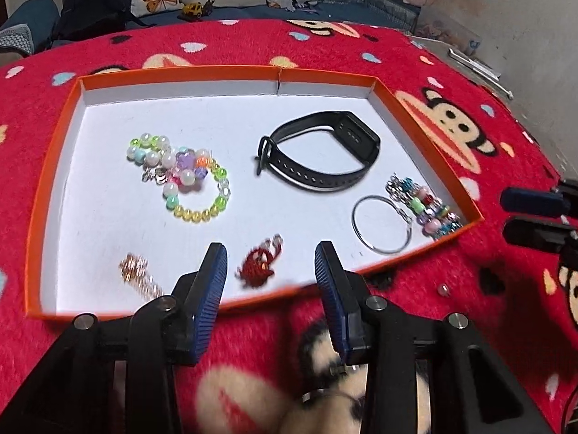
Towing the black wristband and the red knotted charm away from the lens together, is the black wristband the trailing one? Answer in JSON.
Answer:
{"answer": "no"}
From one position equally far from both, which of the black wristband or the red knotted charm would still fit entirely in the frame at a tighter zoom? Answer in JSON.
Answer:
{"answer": "the red knotted charm"}
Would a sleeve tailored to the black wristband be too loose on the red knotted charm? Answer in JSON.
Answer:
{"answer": "yes"}
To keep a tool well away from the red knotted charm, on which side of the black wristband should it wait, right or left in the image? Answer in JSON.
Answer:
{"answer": "right"}
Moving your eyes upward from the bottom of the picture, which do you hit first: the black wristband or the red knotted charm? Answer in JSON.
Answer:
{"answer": "the red knotted charm"}
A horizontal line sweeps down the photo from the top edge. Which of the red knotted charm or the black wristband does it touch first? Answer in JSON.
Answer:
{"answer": "the black wristband"}
